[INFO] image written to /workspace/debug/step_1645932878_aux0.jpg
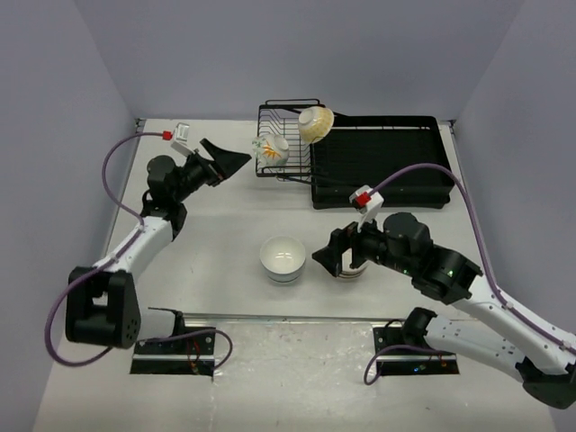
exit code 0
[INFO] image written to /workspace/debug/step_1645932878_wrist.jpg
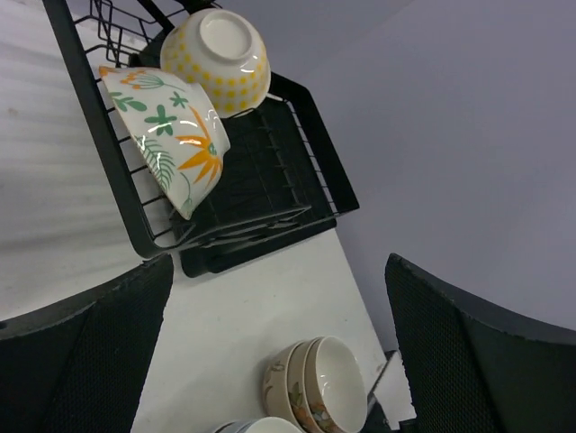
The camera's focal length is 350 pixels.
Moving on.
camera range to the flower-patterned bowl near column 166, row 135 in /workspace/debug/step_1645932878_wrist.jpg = 22 cm
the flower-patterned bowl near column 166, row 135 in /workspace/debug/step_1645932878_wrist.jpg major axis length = 9 cm
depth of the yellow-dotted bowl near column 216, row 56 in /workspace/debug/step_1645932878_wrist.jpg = 34 cm
